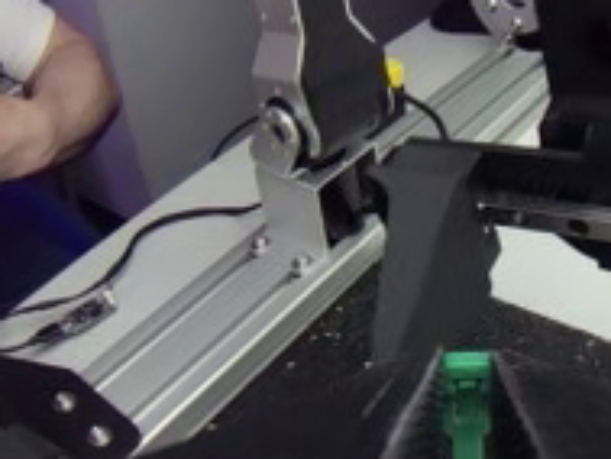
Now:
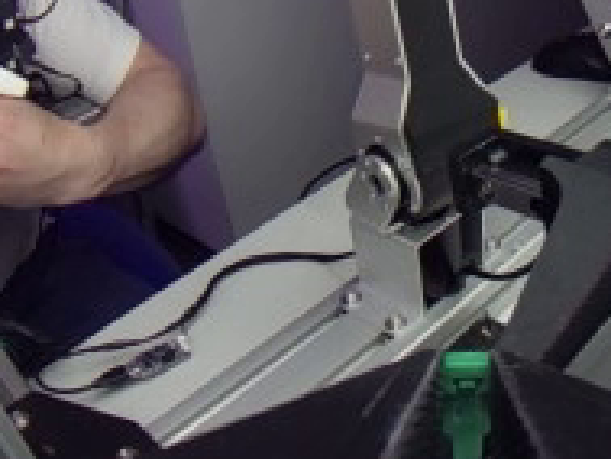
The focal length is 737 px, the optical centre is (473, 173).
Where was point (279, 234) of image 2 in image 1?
[193, 192]
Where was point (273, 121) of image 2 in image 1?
[185, 90]
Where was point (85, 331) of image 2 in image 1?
[20, 294]
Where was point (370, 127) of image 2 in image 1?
[269, 81]
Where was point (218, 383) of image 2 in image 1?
[141, 329]
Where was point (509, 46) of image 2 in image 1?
[413, 7]
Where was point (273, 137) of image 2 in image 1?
[185, 106]
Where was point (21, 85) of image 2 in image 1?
out of view
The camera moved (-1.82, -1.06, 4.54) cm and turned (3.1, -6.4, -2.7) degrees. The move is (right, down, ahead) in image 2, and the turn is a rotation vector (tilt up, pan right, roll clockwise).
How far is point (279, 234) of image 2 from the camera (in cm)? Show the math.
In image 1: (193, 192)
Lens distortion: too large to triangulate
Depth: about 60.7 cm
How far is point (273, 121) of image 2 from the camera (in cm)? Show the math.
In image 1: (185, 90)
Lens distortion: too large to triangulate
Depth: about 154.5 cm
